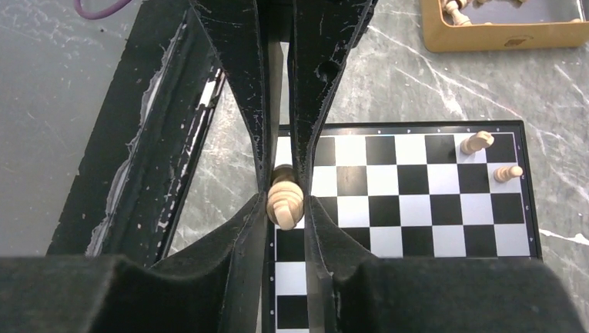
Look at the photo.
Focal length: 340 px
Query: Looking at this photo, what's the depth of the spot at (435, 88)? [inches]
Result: 14.9 in
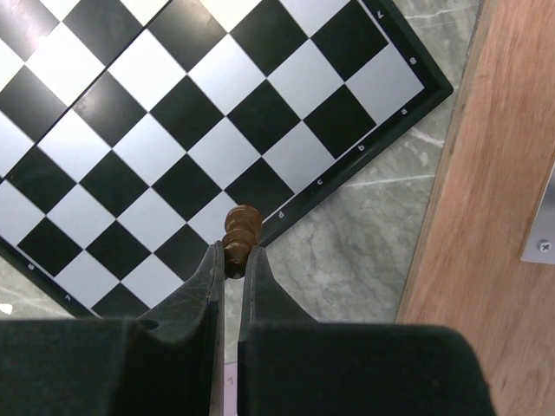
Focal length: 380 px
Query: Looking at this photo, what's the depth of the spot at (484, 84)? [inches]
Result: 8.9 in
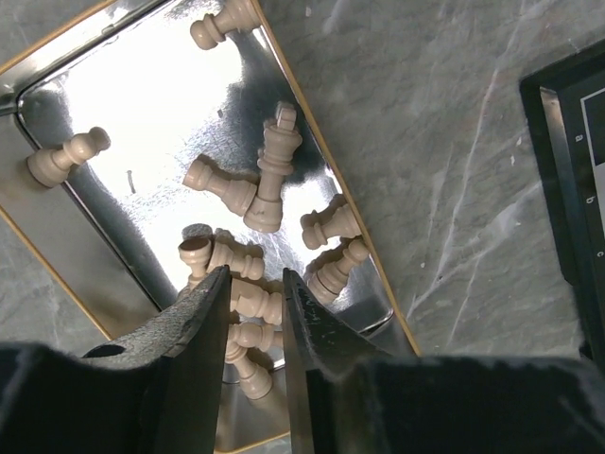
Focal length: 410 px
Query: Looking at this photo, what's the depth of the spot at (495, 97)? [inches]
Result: 7.5 in
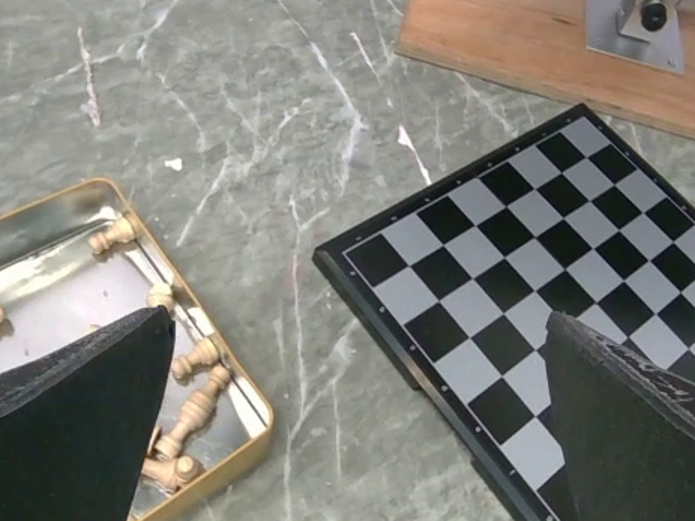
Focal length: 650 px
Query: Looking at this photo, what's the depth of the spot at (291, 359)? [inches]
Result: 16.2 in
